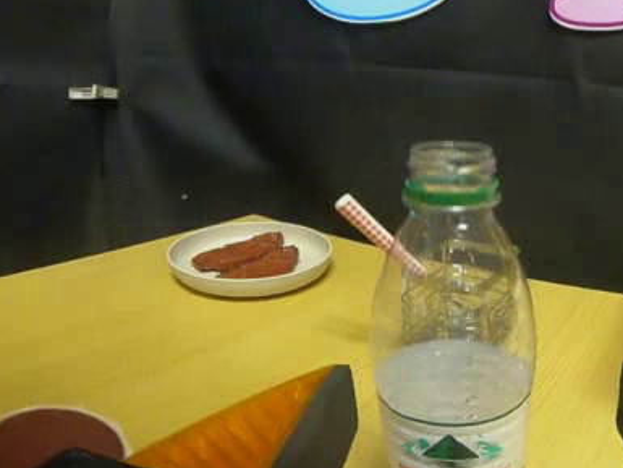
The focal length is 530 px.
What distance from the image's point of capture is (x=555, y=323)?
0.431 metres

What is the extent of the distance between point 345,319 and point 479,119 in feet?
1.022

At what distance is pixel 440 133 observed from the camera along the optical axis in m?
0.627

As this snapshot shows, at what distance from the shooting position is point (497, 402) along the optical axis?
0.149 meters

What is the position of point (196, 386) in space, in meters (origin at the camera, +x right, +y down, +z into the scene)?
(-0.097, 0.136, 0.398)

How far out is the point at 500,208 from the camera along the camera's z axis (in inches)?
23.66

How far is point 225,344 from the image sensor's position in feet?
1.528

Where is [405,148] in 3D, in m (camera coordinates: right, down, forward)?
(0.119, -0.126, 0.667)

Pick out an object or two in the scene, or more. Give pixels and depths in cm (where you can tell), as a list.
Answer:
- clear plastic bottle (453, 365)
- striped straw (377, 232)
- white plate (250, 256): 63.4 cm
- dark round mat (42, 439)

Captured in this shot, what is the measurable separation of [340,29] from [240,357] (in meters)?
0.510

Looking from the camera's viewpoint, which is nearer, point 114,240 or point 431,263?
point 431,263

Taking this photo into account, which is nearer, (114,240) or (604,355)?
(604,355)

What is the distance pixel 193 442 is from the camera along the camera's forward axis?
0.371 feet

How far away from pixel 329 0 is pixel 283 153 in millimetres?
272

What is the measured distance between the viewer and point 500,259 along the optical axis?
5.78 inches

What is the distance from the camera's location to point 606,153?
0.498m

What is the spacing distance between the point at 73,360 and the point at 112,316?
98 millimetres

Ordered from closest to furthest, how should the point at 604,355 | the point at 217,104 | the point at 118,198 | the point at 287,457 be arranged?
the point at 287,457, the point at 604,355, the point at 217,104, the point at 118,198
